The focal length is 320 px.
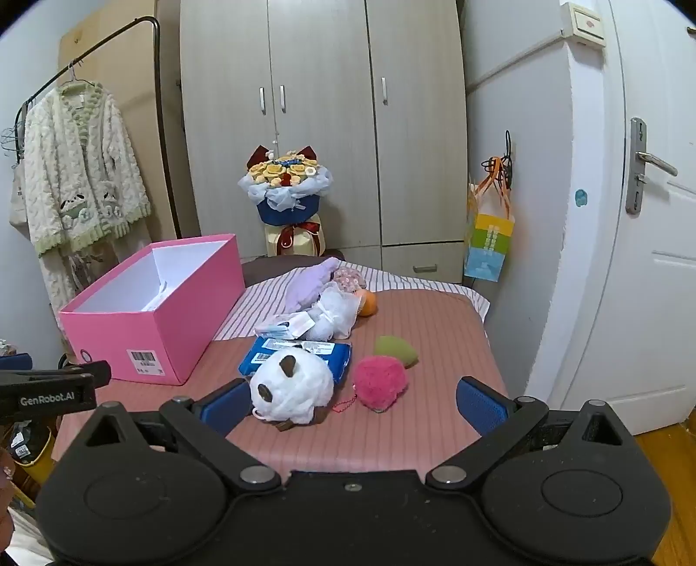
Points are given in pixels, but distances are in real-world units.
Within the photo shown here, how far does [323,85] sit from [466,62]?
0.61 meters

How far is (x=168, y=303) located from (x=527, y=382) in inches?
32.55

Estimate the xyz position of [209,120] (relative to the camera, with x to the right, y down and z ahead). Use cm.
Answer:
(-52.0, -68.2, 96.2)

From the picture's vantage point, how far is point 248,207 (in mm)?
1135

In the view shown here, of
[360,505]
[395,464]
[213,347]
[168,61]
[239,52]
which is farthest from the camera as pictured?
[168,61]

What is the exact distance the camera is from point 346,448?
286 millimetres

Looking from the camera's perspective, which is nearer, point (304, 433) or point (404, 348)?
point (304, 433)

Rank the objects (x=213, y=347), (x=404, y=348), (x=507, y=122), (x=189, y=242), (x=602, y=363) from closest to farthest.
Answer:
(x=404, y=348)
(x=213, y=347)
(x=189, y=242)
(x=602, y=363)
(x=507, y=122)

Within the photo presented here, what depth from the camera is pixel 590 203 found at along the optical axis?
51.8cm

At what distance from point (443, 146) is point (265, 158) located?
0.64m

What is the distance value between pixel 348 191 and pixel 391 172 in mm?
175

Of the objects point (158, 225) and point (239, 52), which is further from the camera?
point (158, 225)

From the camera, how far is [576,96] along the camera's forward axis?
41.9 cm

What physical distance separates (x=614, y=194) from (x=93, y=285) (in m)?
1.01

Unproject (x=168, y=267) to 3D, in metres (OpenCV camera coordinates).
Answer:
(-0.375, -0.082, 0.589)

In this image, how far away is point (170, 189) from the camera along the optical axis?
0.88 m

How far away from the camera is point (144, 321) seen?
314mm

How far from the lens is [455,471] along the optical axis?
5.8 centimetres

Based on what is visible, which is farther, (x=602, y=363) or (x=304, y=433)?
(x=602, y=363)

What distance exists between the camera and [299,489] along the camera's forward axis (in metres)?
0.05

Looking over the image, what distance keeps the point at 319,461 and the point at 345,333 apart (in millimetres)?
198

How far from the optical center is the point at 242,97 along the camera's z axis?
0.94 m

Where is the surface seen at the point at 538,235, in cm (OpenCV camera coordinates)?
(45.0, -17.3, 67.7)
